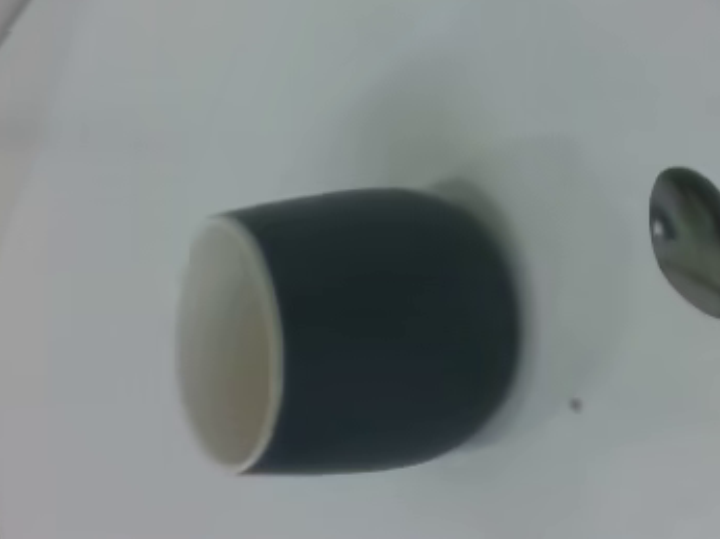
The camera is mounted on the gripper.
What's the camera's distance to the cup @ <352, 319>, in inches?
14.4 inches

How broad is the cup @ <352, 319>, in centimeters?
11.1 centimeters

